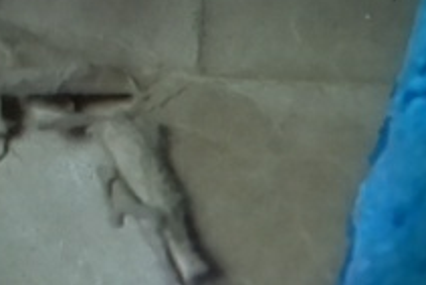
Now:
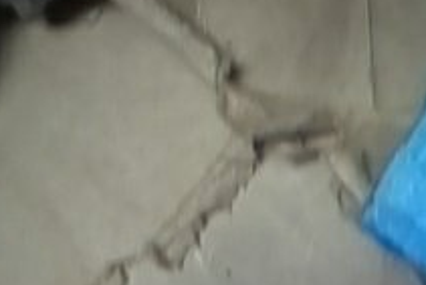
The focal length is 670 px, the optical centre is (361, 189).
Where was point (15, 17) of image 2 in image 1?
out of view
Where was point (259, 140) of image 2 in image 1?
[11, 101]
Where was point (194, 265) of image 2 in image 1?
out of view
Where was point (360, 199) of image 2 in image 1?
[162, 202]
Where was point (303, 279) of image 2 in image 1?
out of view
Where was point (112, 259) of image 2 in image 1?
out of view
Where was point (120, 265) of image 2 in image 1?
out of view
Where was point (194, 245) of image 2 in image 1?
out of view
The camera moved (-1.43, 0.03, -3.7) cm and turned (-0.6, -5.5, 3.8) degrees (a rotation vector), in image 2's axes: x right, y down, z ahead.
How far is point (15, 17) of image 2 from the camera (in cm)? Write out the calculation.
Match in image 1: out of view, so can't triangulate
Estimated depth ≈ 11.9 cm
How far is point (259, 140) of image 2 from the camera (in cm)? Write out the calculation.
Match in image 1: (11, 101)
Lens distortion: too large to triangulate
Estimated depth ≈ 11.3 cm
